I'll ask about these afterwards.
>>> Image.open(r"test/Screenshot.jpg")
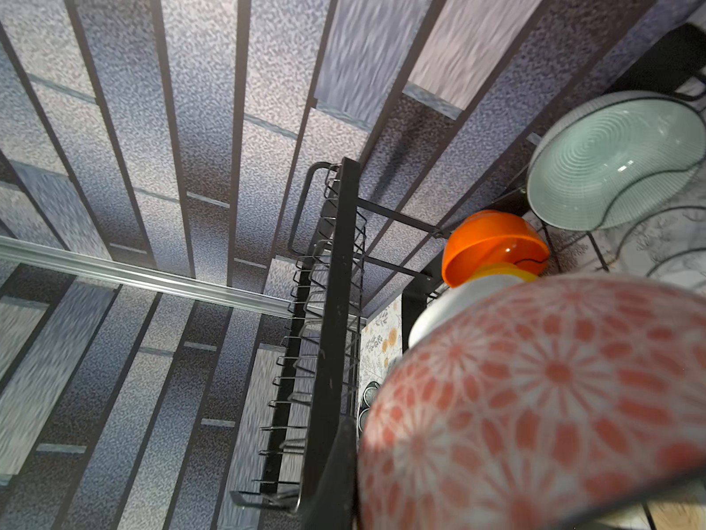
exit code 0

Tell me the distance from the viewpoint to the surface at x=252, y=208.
558 mm.

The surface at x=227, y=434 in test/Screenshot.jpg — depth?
676 mm.

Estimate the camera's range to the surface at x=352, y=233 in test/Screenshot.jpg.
241 mm.

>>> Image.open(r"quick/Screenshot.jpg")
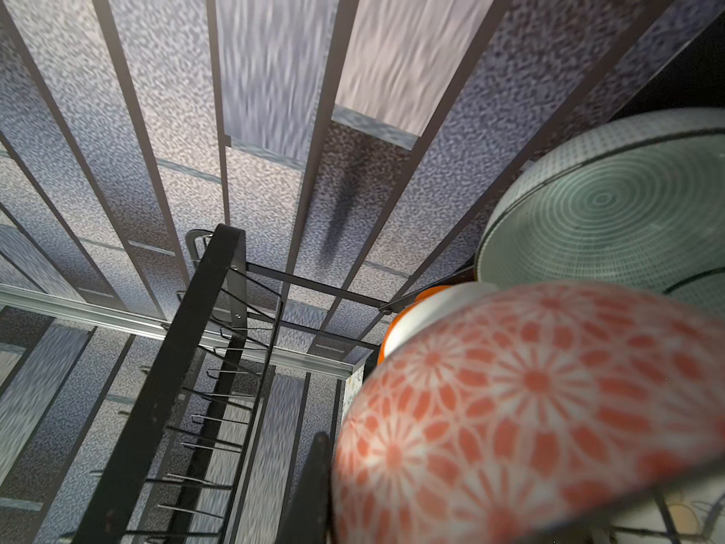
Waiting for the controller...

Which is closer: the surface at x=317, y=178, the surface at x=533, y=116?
The surface at x=533, y=116.

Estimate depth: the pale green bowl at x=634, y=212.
163 mm.

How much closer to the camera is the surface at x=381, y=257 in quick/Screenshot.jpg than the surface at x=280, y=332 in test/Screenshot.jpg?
401 mm.

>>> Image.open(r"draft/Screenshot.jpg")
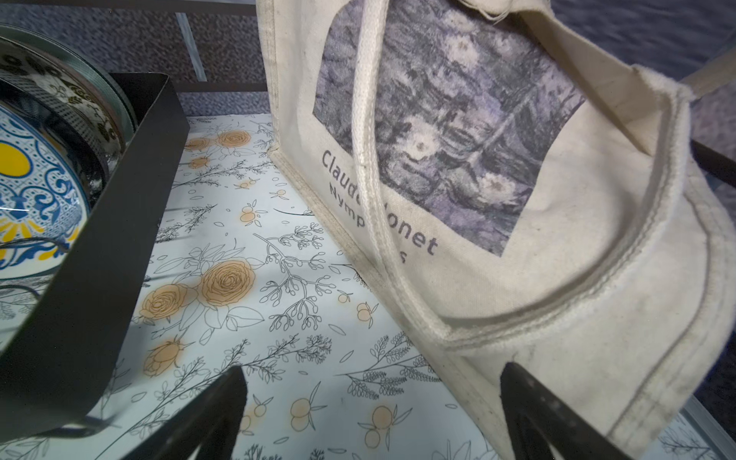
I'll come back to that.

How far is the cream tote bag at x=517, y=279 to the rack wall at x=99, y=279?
220 mm.

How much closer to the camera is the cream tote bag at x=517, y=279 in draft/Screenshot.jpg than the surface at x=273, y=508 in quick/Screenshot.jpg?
500 mm.

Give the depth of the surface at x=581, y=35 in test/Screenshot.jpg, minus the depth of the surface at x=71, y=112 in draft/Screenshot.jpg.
124 mm.

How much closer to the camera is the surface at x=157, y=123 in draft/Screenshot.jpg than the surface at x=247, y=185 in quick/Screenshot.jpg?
124 mm.

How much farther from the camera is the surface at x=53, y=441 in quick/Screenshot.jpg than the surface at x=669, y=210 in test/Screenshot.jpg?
338 mm.

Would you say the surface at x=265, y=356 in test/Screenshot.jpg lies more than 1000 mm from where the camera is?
No.

